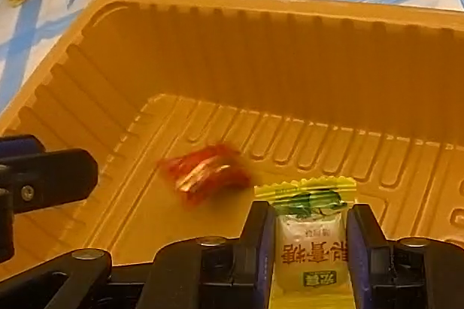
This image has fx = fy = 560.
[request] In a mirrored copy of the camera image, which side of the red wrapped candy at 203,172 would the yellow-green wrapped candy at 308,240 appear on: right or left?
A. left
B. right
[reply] A.
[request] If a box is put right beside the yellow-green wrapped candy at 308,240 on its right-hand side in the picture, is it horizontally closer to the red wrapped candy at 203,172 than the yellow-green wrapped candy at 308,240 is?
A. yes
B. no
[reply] B.
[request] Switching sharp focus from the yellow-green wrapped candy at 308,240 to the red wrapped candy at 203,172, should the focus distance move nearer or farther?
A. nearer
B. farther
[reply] B.
